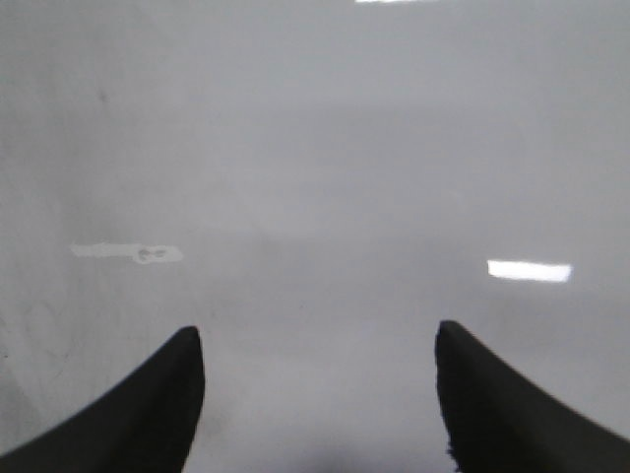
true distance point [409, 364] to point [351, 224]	67 millimeters
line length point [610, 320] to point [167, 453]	179 millimeters
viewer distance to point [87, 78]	244 millimeters
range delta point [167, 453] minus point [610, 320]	-106 millimeters
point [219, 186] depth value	231 millimeters
